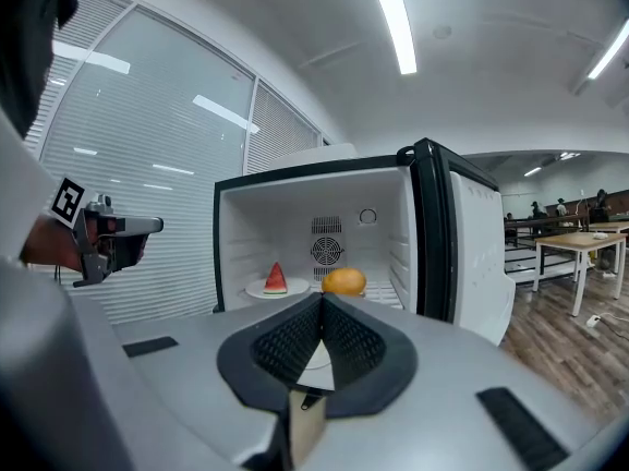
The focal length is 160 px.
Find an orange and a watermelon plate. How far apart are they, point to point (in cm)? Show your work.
Orange: pixel (345, 282), depth ≈ 29.4 cm
Watermelon plate: pixel (295, 288), depth ≈ 39.0 cm
Offset across the image ≈ 12.5 cm
Depth offset = 39.0 - 29.4 = 9.6 cm
Distance = √(offset across the image² + depth offset²) = √(12.5² + 9.6²) = 15.8 cm
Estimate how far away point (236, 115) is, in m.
0.964
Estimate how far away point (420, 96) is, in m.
2.271
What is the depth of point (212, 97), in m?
0.793
